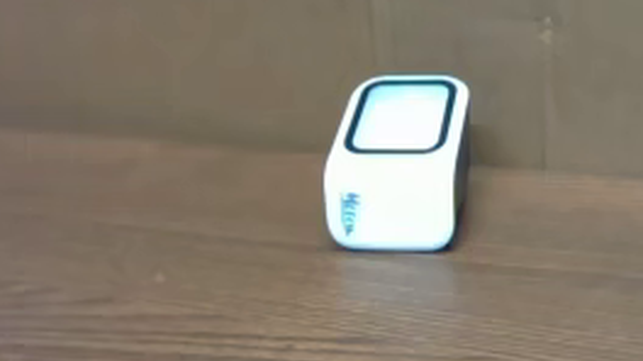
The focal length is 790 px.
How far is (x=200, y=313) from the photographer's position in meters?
0.51

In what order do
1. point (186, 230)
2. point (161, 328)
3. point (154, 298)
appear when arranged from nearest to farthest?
1. point (161, 328)
2. point (154, 298)
3. point (186, 230)

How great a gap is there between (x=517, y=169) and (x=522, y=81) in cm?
7.5

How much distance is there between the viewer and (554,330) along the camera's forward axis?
16.97 inches

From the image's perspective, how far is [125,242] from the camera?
2.038 ft

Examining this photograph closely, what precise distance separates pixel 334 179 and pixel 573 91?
8.37 inches

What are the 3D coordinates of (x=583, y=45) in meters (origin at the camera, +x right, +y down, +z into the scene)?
(0.203, -0.106, 0.590)

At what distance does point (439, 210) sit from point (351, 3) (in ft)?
0.78

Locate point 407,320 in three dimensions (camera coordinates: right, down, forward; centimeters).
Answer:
(5.2, 8.2, 46.4)

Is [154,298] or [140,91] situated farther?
[140,91]

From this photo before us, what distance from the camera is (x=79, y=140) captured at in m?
0.86

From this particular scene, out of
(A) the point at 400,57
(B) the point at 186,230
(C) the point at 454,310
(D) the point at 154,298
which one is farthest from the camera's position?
(A) the point at 400,57

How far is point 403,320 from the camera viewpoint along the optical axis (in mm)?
464

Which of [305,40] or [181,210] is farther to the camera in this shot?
[305,40]

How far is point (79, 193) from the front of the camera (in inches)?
28.50

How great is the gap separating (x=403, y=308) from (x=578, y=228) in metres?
0.15

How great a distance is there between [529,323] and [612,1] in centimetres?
26.9

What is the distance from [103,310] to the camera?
529mm

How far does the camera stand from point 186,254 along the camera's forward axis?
585 mm

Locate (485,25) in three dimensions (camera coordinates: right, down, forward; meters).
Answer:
(0.132, -0.124, 0.624)

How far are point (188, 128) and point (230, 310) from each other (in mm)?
358

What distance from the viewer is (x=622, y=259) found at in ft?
1.60

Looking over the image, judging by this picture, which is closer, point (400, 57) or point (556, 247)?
point (556, 247)
